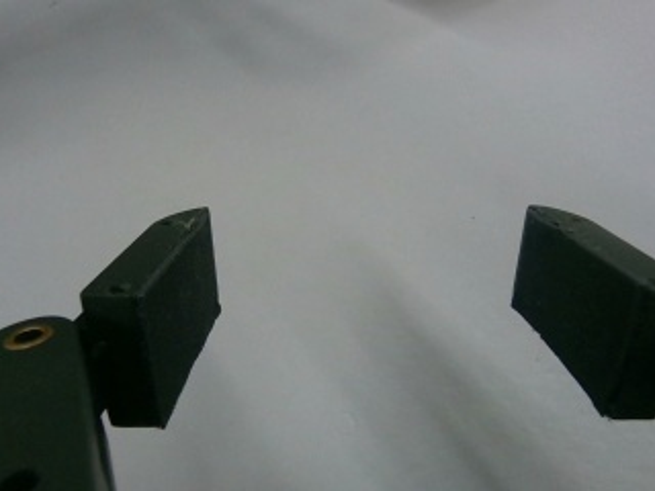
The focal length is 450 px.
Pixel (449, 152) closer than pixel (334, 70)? yep
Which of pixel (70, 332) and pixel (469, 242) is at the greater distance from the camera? pixel (469, 242)
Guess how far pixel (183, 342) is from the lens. 8.4 centimetres
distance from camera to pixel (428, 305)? 15.4 centimetres
